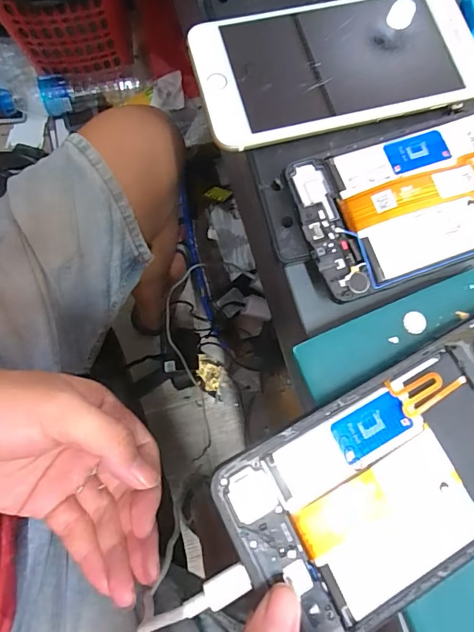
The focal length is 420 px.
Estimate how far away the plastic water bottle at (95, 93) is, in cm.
97.6
